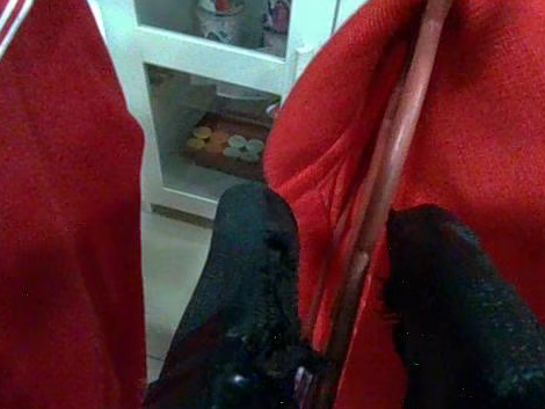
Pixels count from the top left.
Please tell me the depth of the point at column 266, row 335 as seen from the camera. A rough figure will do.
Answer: From the viewpoint of this photo, the point at column 266, row 335 is 0.06 metres away.
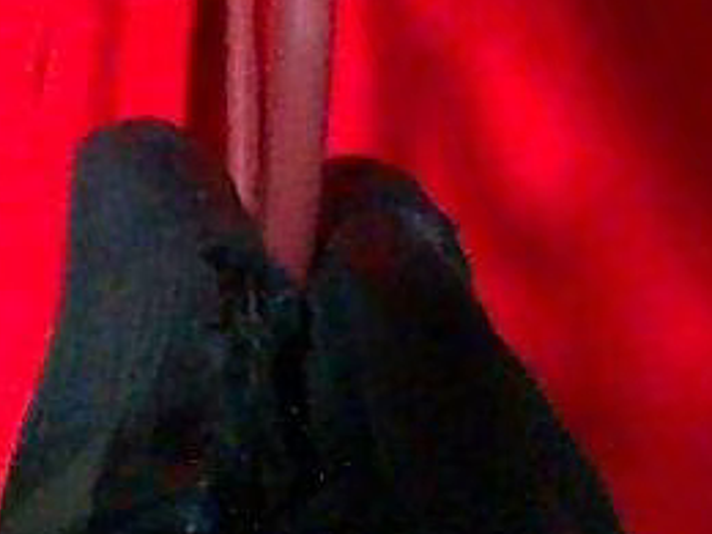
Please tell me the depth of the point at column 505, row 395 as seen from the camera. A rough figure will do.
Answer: From the viewpoint of this photo, the point at column 505, row 395 is 0.07 metres away.
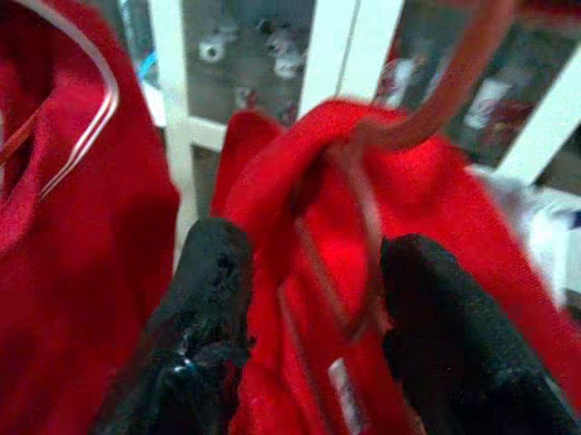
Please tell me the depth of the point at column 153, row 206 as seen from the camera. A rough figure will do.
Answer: From the viewpoint of this photo, the point at column 153, row 206 is 0.43 metres away.
